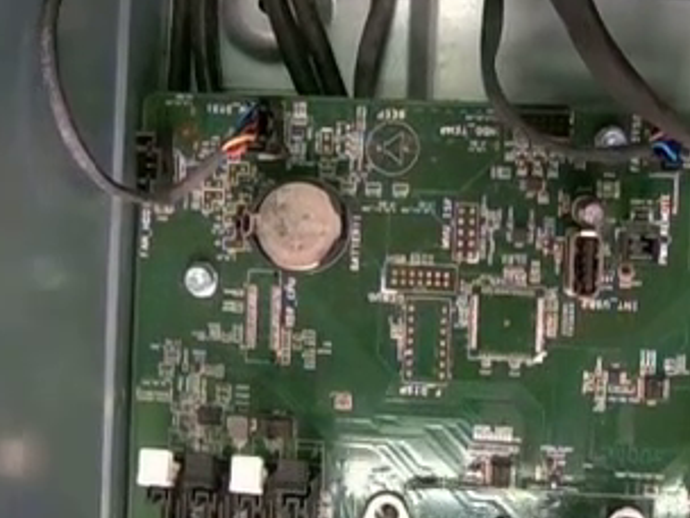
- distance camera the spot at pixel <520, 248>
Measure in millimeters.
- roughly 205 mm
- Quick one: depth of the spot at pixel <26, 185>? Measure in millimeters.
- roughly 177 mm
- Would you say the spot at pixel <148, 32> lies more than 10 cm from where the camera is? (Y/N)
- Y
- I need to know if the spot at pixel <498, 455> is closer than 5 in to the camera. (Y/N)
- N
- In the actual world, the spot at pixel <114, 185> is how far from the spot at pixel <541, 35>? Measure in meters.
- roughly 0.105 m
